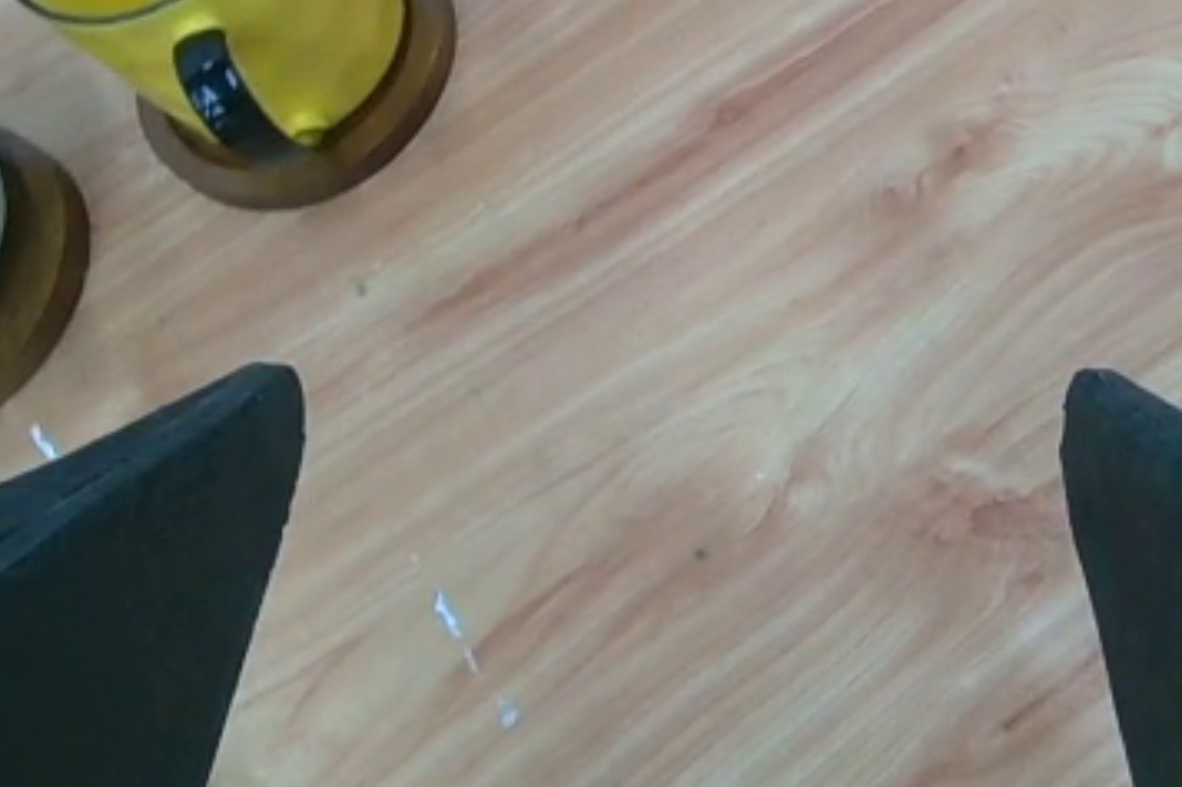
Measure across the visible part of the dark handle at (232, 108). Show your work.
Physical size ≈ 3.8 cm
Opposite edges: (186, 36), (267, 162)
Apparent size = √((267 − 186)² + (162 − 36)²) = 150 px
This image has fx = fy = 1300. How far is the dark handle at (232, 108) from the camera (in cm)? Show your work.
Depth = focal length × physical size / apparent size = 1300 × 3.8 / 150 = 32.9 cm
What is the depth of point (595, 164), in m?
0.393
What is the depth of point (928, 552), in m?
0.329
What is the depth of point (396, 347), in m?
0.383
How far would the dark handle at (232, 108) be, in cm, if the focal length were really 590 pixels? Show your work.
Depth = focal length × physical size / apparent size = 590 × 3.8 / 150 = 14.9 cm
